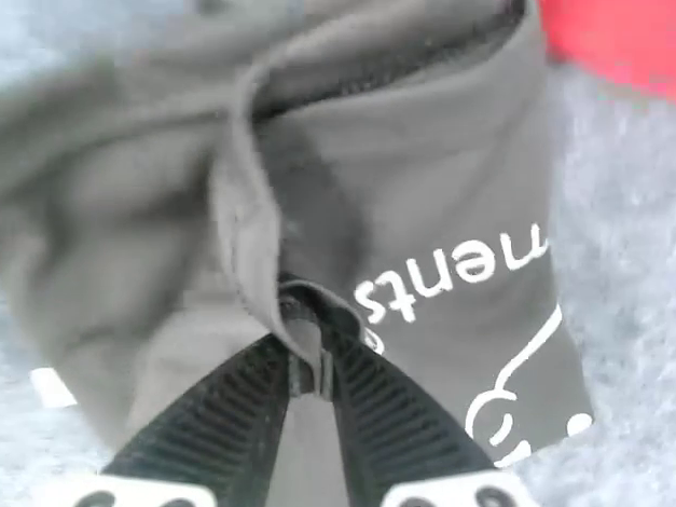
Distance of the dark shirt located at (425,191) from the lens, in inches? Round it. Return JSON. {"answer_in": 5}
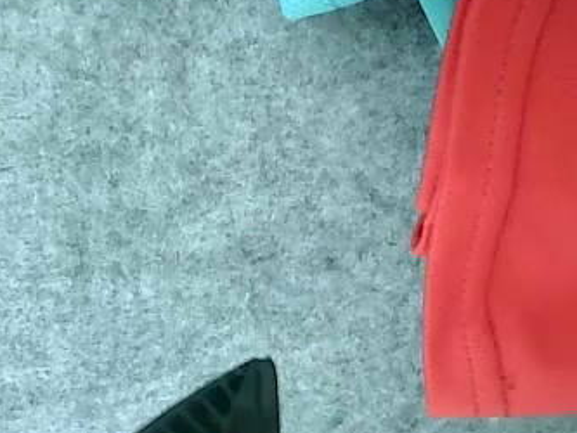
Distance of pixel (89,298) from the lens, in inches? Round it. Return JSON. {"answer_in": 8}
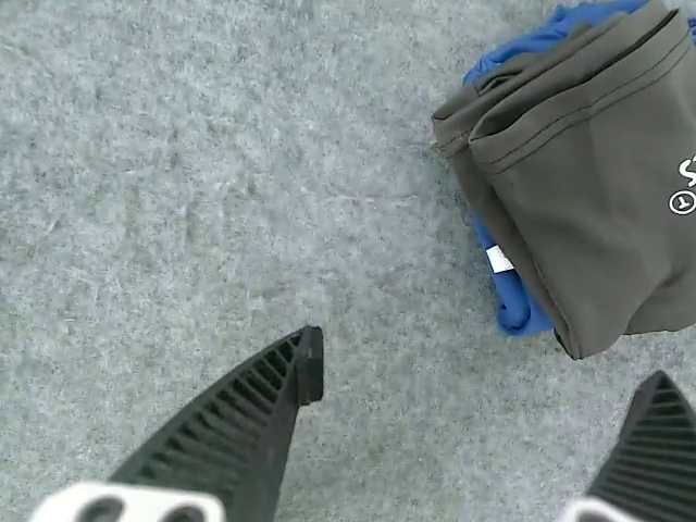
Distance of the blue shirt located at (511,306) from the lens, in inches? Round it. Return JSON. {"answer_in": 10}
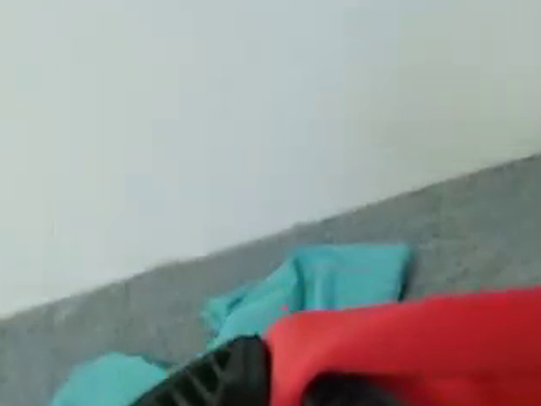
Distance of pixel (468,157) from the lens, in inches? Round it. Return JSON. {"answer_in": 22}
